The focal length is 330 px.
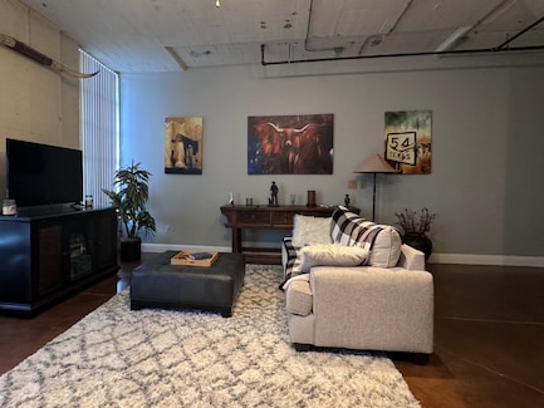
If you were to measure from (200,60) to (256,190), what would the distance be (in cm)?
221

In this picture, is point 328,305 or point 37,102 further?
point 37,102

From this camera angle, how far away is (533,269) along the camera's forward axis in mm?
5074

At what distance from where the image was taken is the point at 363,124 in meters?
5.21

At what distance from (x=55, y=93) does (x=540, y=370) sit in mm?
5110

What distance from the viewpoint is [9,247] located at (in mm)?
2586

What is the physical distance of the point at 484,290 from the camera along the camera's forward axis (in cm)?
398

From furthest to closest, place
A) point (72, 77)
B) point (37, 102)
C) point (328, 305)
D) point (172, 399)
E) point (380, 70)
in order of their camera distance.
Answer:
point (380, 70)
point (72, 77)
point (37, 102)
point (328, 305)
point (172, 399)

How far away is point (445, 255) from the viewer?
208 inches

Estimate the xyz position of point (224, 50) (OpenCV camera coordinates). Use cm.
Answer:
(-71, -220, 457)

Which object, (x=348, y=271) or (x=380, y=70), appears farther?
(x=380, y=70)

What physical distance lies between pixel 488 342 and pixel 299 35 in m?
3.71

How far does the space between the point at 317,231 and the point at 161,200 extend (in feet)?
9.20

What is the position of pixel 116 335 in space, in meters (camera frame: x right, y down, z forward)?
(-1.17, 0.98, 2.34)

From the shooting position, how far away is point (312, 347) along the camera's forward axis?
92.3 inches

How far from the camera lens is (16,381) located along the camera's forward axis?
174cm

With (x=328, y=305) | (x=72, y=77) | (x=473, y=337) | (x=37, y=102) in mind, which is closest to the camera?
(x=328, y=305)

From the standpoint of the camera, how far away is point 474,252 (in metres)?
5.28

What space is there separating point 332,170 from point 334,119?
78 cm

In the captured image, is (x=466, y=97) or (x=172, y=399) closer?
(x=172, y=399)

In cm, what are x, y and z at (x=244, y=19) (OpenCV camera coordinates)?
(-33, -208, 360)

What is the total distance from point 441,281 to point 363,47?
3.24m

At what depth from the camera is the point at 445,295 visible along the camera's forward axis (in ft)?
12.3
